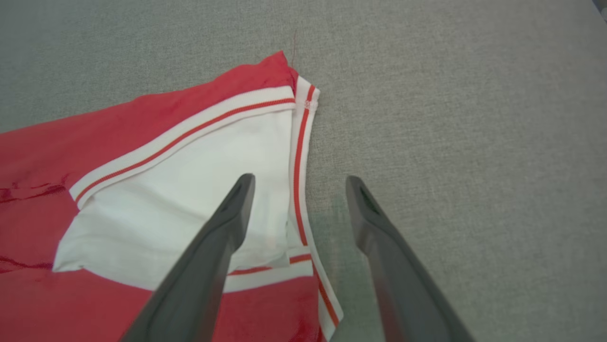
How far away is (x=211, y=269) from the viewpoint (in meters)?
0.07

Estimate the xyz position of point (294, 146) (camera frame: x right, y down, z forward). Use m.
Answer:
(-0.005, -0.014, 0.154)

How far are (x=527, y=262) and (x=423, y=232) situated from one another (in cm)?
6.6

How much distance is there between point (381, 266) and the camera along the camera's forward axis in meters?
0.07

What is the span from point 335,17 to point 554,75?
0.17 meters

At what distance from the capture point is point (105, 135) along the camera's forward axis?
0.547 feet

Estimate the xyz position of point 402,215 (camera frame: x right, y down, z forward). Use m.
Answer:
(0.064, 0.030, 0.147)

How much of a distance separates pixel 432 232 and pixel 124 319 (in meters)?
0.20

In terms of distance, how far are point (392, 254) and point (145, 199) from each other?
155 mm

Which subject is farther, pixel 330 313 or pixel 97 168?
pixel 97 168

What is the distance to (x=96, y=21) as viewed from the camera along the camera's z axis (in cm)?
21.7

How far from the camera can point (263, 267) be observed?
136 millimetres

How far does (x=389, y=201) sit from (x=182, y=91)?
0.547 feet

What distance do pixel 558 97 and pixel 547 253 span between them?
0.363 ft

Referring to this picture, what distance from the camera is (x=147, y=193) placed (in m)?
0.15

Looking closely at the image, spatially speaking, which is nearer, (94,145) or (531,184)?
(531,184)

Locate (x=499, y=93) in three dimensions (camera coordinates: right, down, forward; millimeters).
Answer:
(139, -52, 160)

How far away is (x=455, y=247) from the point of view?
141mm

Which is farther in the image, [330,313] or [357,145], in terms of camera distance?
[357,145]

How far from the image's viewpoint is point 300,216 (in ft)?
0.48

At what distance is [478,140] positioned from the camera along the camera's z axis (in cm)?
15.3
